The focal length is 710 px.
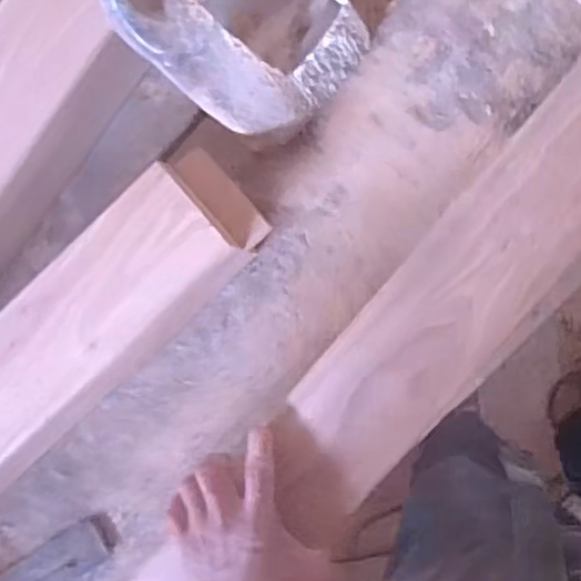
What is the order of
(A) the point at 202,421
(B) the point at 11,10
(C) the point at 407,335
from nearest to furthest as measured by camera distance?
(C) the point at 407,335 → (B) the point at 11,10 → (A) the point at 202,421

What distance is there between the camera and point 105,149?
2.328ft

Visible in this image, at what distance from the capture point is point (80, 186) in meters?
0.715

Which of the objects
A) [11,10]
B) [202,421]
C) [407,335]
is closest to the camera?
[407,335]

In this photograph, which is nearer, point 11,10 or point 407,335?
point 407,335

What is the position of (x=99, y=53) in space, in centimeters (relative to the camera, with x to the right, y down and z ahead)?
(-16.7, -20.9, 62.7)

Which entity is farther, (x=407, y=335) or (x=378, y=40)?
(x=378, y=40)

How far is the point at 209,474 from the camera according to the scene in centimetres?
57.1

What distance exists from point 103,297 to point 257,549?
0.240 m

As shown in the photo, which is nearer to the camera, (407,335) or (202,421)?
(407,335)

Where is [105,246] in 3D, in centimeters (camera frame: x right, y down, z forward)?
(-15.5, -3.8, 60.4)

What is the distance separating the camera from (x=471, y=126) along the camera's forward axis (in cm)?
64.6

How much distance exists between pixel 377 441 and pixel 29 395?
300mm

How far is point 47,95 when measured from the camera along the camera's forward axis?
63.0 centimetres

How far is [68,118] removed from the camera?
0.651 metres

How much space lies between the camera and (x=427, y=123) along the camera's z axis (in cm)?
65.2

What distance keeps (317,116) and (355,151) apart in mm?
48

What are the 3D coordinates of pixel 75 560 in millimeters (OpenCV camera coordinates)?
(-212, 267, 725)

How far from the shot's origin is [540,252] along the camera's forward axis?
534 mm

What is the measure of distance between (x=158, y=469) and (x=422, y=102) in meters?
0.433

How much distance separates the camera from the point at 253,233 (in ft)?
2.036

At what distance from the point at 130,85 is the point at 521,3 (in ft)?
1.220

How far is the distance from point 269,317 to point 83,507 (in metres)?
0.268
